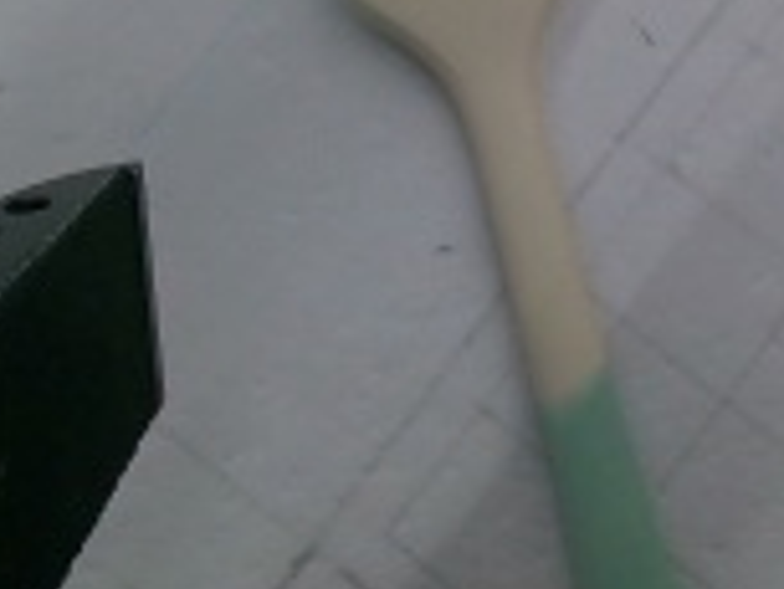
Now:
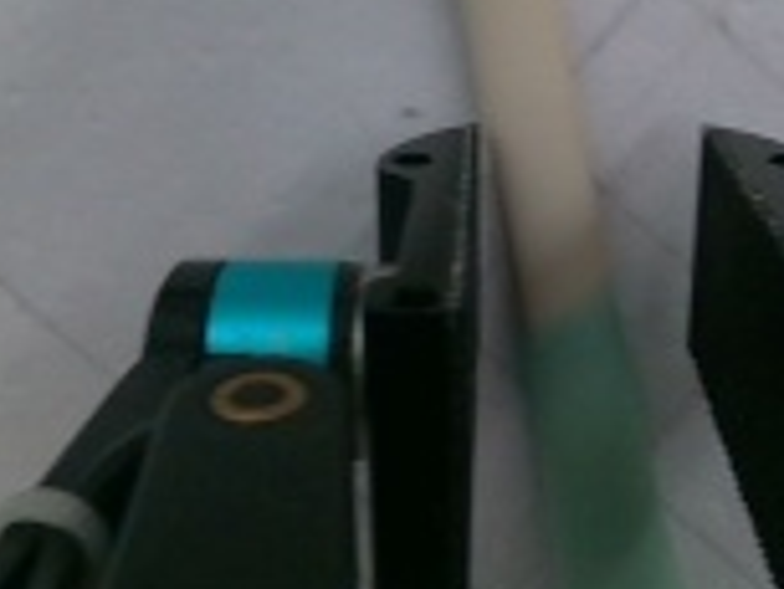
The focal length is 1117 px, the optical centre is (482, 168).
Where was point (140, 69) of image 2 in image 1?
[240, 227]
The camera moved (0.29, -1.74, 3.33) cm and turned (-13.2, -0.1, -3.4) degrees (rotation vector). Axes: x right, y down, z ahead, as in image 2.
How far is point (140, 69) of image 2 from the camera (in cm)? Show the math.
In image 1: (240, 227)
Lens distortion: small
Corrected for the turn = (240, 227) rotated by (13.2, 0.1, 3.4) degrees = (243, -47)
Disparity in y = -47 − 69 = -116 px
Pixels from centre = -47 − 168 = -215 px
Depth = (focal length × move down − pixels from centre × move ahead) / disparity = (1117 × (-1.74) − (-215) × 3.33) / (-116) = (-1943.58 − (-715.95)) / (-116) = -1227.63 / (-116) = 10.6 cm
